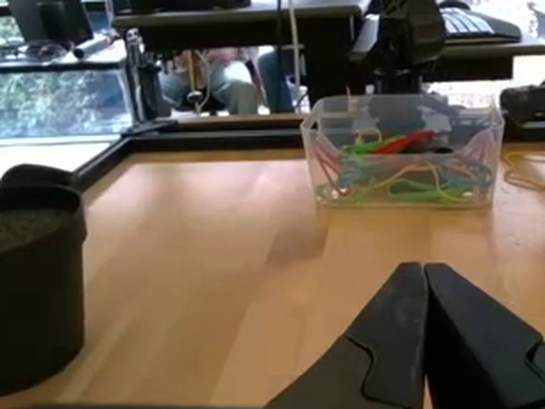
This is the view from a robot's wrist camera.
Need the camera-distance difference: pixel (499, 31) minus pixel (415, 88). (in centimeters)
Answer:
29.9cm
Can you tell if pixel (156, 41) is more than 190cm away from the camera? Yes or no?
Answer:
no
Depth of pixel (84, 25) from the viewer, in centimeters?
Answer:
233.7cm
Identify the one closer to the camera: pixel (365, 29) or pixel (510, 99).
Answer:
pixel (510, 99)
For the log: distance between pixel (84, 25) and pixel (510, 99), in centimeters?
Answer:
214.3cm
